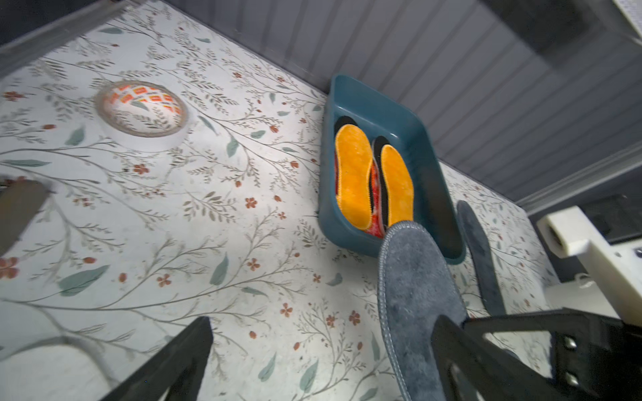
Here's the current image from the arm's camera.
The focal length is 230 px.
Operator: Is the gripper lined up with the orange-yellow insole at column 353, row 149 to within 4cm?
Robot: no
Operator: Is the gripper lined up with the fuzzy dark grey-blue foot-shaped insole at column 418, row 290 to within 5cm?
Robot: no
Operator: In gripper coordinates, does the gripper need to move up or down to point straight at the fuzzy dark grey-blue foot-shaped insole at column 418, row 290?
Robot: Shift down.
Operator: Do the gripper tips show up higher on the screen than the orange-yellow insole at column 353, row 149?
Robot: No.
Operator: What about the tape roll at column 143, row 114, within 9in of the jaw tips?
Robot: no
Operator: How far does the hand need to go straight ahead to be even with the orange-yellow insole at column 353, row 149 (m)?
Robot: I'd say 0.331m.
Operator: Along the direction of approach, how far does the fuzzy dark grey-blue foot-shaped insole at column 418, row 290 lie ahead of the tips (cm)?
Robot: 7.5cm ahead.
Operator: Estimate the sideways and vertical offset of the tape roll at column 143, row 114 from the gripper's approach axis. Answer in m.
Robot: Shift 0.231m left and 0.049m up.
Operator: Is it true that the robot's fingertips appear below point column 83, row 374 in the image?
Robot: No.
